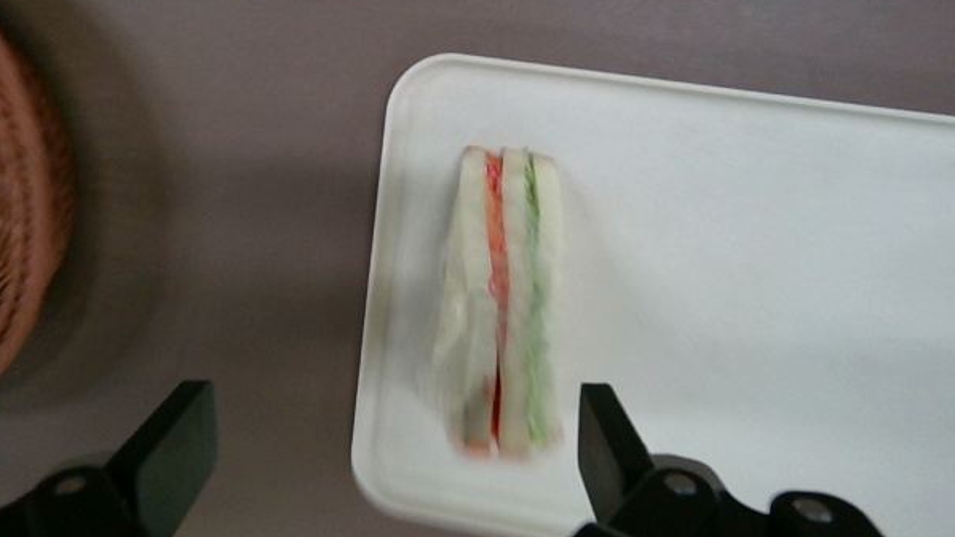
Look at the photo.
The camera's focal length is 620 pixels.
In the left-right direction, how far is the tray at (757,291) from the fingers?
The left-right offset of the tray with respect to the end effector is 17.6 cm right.
Give the lateral move that would center the gripper on the basket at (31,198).
Laterally, the basket lies away from the gripper tips by 19.8 cm left.
In the end effector frame, what up/down move lines me up with the basket?
In the wrist view, the vertical jog that puts the tool tip in line with the basket is 2.4 cm up.
How much reach is still needed along the approach axis to get level with the tray?
In the gripper's forward direction, the gap from the tips to the tray measures 15.8 cm.
